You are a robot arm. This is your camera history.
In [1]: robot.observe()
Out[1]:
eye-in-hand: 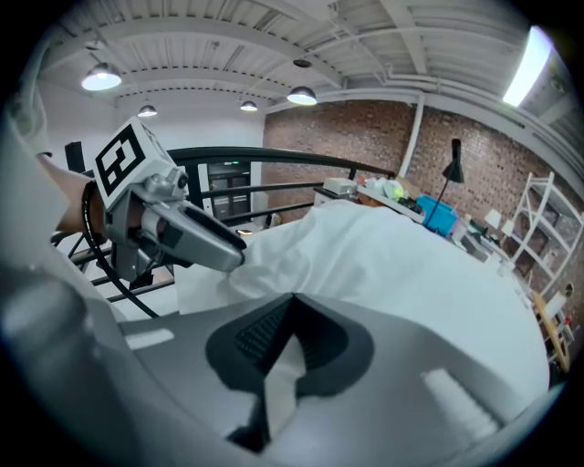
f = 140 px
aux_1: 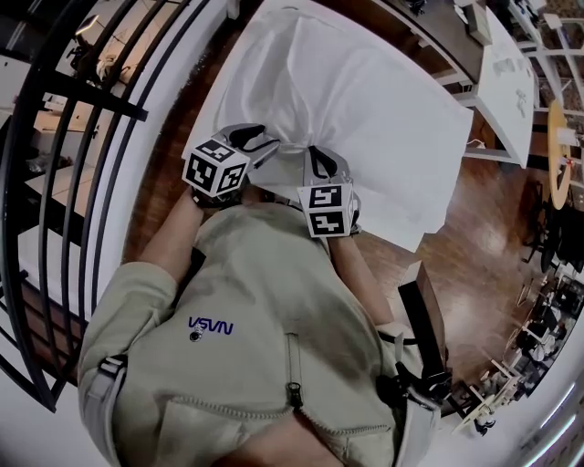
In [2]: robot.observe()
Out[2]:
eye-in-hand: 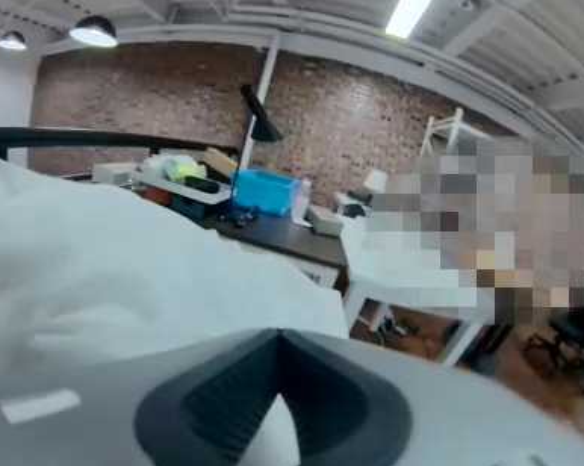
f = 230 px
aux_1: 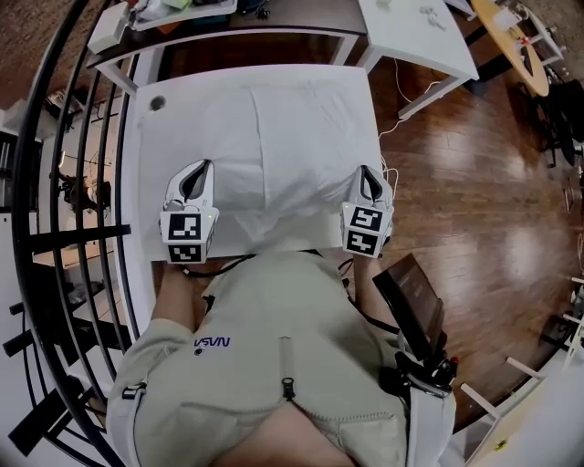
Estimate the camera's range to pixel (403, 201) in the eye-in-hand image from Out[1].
0.59 metres
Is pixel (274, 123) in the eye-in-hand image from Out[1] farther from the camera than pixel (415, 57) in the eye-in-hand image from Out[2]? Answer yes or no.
Yes
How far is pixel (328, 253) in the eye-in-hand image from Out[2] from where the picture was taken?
0.80 metres
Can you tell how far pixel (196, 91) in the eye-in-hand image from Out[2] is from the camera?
2.65 metres
